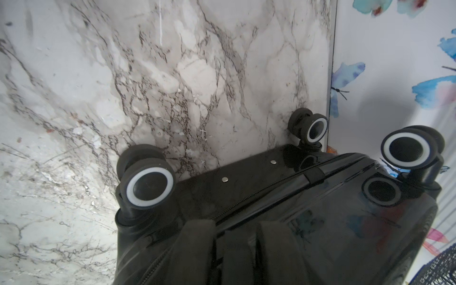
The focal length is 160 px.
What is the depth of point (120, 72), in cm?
15.7
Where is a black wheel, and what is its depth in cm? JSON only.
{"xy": [148, 181], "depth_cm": 14.8}
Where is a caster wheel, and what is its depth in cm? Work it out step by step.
Position in the image: (409, 145)
Endpoints: (406, 128), (412, 169)
Apparent size = sqrt((412 - 406)**2 + (169 - 128)**2) = 41 px
Physical size ~ 4.4 cm
Distance = focal length * physical size / apparent size = 160 * 4.4 / 41 = 17.2 cm
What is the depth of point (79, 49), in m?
0.14
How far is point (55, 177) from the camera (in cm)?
16.5
